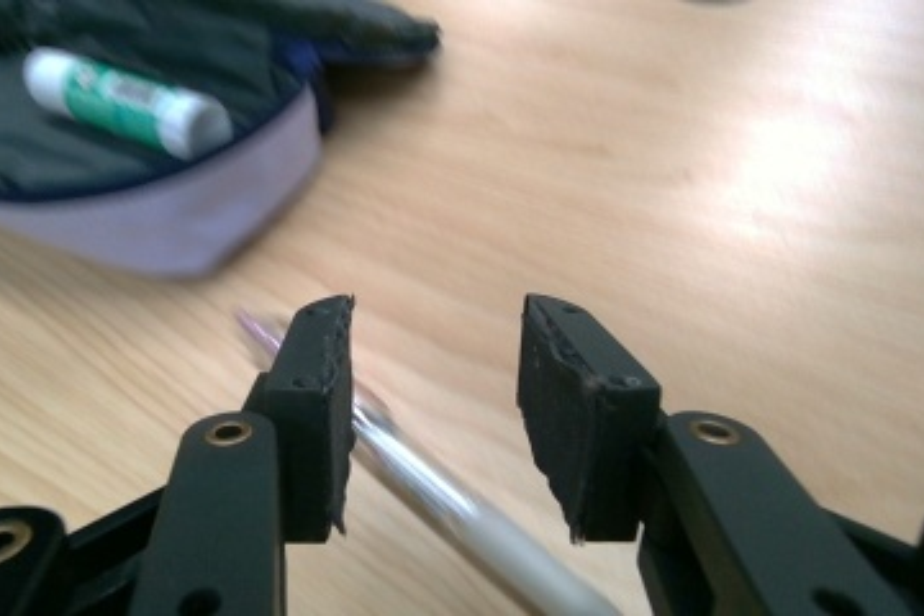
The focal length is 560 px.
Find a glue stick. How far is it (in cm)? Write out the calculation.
Position in the image: (170, 119)
Opposite edges: (116, 136), (135, 74)
Apparent size = sqrt((135 - 116)^2 + (136 - 74)^2) = 65 px
Actual size: about 2.6 cm
Distance = focal length * actual size / apparent size = 560 * 2.6 / 65 = 22.4 cm
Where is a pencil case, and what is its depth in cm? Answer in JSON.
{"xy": [145, 211], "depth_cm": 16.9}
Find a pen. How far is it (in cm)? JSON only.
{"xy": [470, 522], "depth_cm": 14.2}
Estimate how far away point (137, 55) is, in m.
0.270
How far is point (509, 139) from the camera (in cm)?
23.1
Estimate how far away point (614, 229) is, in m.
0.197
